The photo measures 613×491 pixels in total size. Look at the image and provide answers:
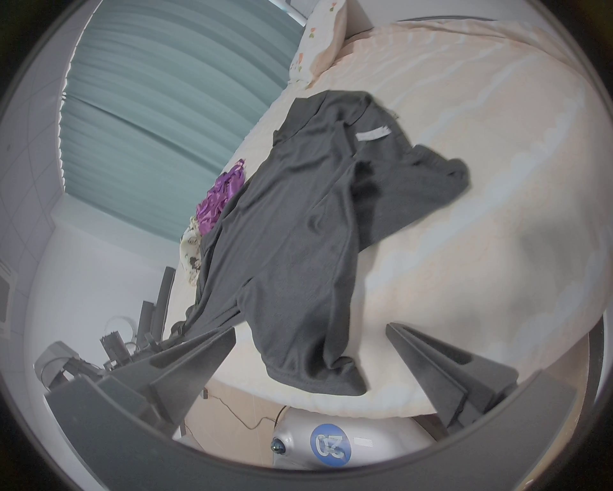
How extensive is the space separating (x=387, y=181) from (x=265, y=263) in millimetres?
165

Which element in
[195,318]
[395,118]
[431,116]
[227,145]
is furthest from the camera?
[227,145]

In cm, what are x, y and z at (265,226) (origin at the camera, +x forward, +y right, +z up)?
(25.1, -6.2, 2.9)

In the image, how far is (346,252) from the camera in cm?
11.8

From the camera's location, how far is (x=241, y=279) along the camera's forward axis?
0.247 meters

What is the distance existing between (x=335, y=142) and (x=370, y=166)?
82 mm

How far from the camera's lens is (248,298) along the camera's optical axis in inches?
7.53

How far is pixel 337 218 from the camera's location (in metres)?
0.137

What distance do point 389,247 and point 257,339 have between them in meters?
0.152

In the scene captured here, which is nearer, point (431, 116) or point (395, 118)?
point (431, 116)

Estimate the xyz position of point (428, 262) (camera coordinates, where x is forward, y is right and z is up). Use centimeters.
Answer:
(8.4, 7.2, -1.0)

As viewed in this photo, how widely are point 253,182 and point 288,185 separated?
18.1 centimetres

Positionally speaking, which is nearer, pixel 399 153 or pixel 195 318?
pixel 399 153

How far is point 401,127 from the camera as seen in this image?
0.128m

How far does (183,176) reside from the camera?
5.314 feet

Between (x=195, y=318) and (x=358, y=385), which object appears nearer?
(x=358, y=385)

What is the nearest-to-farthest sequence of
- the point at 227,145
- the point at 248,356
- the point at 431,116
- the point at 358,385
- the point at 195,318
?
the point at 358,385, the point at 431,116, the point at 248,356, the point at 195,318, the point at 227,145

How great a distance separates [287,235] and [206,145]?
188.1 cm

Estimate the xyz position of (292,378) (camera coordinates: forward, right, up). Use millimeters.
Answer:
(111, -11, -107)

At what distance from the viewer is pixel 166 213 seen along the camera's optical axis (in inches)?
77.29

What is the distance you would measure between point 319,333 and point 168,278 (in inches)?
119.16

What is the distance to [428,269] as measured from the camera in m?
0.083

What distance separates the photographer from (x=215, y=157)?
1530mm
